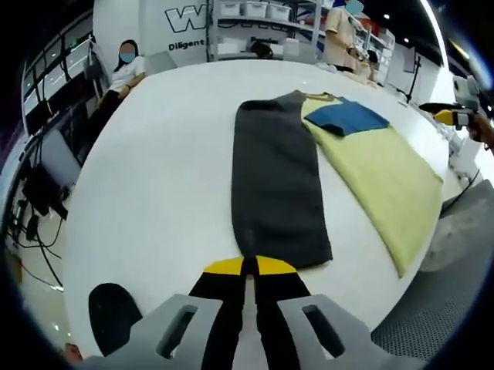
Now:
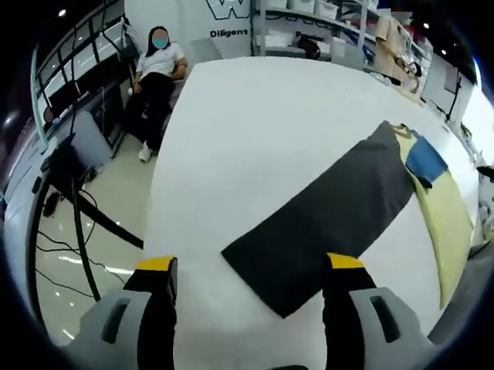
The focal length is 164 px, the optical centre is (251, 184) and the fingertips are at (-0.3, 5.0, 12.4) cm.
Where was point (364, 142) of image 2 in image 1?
[251, 102]
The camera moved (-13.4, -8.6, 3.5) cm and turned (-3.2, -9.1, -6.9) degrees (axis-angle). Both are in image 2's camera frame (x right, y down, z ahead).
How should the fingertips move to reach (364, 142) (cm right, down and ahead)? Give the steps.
In image 1: (251, 102)
Lens distortion: too large to triangulate
Depth ≈ 23.3 cm
Right of the camera ≈ 20.1 cm
Down from the camera ≈ -7.4 cm
From the fingertips = (right, down, depth) − fingertips = (20.1, -7.4, 23.3) − (-0.3, 5.0, 12.4) = (20.4, -12.4, 10.9) cm
If I closed now, would that point be between the fingertips? no
